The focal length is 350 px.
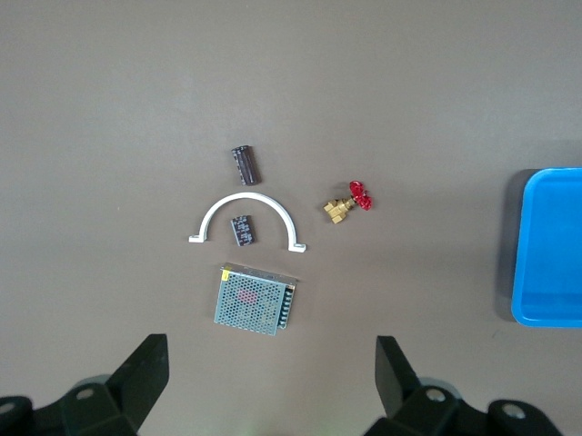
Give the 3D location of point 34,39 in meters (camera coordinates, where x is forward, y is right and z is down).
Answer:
(0.581, -0.431, -0.303)

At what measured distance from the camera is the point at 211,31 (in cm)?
56.1

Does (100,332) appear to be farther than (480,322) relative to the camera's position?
Yes

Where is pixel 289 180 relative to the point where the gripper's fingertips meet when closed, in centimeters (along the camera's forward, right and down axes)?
(43.2, 0.3, -13.3)

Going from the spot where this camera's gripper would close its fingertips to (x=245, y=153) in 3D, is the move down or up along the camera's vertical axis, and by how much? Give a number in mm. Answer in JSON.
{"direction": "up", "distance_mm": 175}

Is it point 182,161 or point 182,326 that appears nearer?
point 182,161

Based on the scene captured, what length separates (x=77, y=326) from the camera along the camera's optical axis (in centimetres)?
67.3

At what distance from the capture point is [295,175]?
59.5 cm

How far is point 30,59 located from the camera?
0.587m

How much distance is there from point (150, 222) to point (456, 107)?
1.806 feet

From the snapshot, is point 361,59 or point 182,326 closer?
point 361,59

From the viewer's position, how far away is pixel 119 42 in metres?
0.573

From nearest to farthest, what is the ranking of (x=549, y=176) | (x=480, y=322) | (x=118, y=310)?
(x=549, y=176) → (x=480, y=322) → (x=118, y=310)

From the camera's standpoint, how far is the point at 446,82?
552 millimetres

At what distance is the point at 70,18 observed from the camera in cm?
57.1

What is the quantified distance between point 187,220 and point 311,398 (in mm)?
407

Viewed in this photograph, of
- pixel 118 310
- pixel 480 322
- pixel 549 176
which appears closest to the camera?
pixel 549 176

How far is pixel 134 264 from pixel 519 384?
2.418 ft

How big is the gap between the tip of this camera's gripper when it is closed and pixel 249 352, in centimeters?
53.3

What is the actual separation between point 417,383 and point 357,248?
1.643 ft

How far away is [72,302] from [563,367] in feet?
2.986

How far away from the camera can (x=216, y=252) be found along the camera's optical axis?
0.628m

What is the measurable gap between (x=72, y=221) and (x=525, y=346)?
845 mm

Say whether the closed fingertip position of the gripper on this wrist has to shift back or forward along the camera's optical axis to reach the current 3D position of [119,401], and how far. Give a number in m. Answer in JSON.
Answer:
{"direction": "back", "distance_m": 0.052}

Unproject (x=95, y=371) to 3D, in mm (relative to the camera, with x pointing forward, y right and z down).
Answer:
(688, -390, 296)

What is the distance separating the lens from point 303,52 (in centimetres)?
55.8

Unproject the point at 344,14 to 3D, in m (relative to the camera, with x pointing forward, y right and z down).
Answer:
(0.544, 0.078, -0.324)
